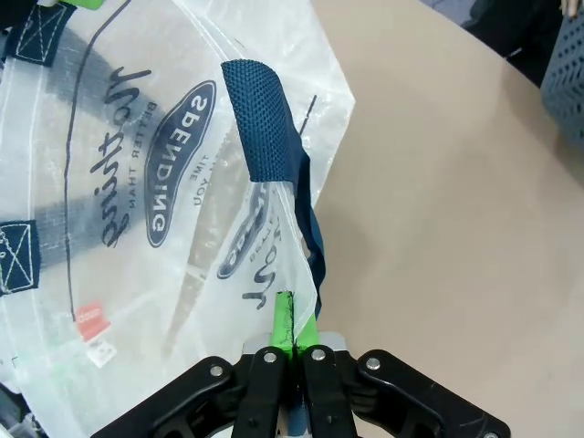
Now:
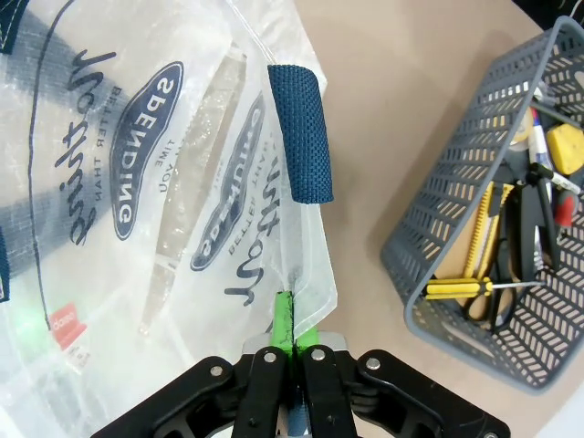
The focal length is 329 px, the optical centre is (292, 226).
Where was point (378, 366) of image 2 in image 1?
on the gripper
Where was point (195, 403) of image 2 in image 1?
on the gripper
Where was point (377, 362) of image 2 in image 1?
on the gripper
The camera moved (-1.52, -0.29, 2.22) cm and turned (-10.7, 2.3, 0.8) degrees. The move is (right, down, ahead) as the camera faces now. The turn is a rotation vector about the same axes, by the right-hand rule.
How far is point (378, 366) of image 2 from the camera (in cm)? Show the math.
Match in image 1: it moves with the camera, so can't triangulate
Depth: about 9.6 cm
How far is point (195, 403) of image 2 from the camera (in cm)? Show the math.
Match in image 1: it moves with the camera, so can't triangulate
Depth: about 8.3 cm
